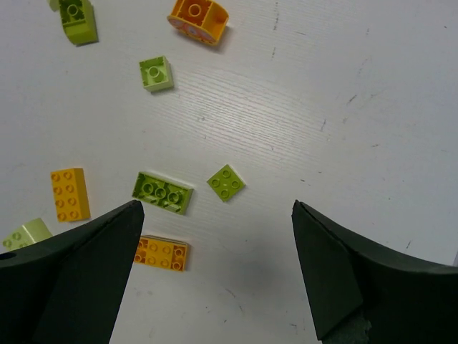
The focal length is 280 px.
In the camera image, which one lacks the other on its left side: the lime green lego at column 154, row 69 or the orange lego at column 69, row 185?
The orange lego
Of right or left, which half of the picture contains the orange lego at column 69, row 185?
Left
For a person standing where the camera is and facing the same way, which hand, left or right, is farther from the lime green lego at column 154, row 69?
Right
